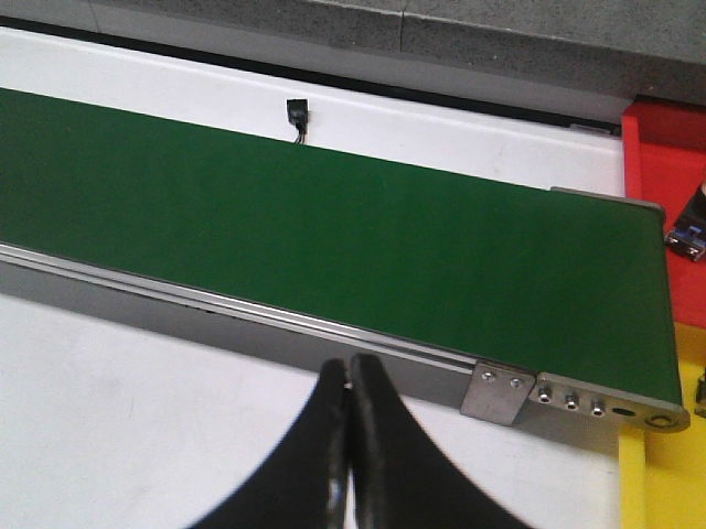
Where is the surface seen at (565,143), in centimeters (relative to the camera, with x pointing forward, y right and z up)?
(52.9, 20.8, 10.4)

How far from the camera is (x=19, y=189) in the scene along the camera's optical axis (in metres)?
0.39

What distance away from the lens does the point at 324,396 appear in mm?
95

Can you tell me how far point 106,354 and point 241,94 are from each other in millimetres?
312

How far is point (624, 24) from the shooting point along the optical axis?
489 mm

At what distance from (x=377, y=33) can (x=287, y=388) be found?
1.115ft

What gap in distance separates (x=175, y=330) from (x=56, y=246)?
0.309 feet

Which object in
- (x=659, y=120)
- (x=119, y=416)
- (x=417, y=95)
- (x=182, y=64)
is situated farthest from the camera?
(x=182, y=64)

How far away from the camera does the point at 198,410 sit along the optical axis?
35.8 centimetres

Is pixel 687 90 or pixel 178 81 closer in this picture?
pixel 687 90

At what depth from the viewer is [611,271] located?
34.4 cm

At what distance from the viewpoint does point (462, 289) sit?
0.34 metres

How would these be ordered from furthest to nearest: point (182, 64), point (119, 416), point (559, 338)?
point (182, 64) > point (119, 416) > point (559, 338)

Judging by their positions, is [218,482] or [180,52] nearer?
[218,482]

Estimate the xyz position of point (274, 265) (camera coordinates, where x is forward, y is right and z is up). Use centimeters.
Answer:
(34.6, -4.8, -0.9)

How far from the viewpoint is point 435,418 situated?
355 mm

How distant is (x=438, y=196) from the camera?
384mm

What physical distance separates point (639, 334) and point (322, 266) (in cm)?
19.0

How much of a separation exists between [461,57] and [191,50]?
12.06 inches

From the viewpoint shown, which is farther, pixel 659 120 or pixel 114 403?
pixel 659 120

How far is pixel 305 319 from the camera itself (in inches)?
12.75

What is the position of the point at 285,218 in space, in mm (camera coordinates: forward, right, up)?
(371, -44, 22)

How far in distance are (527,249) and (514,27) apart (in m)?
0.24
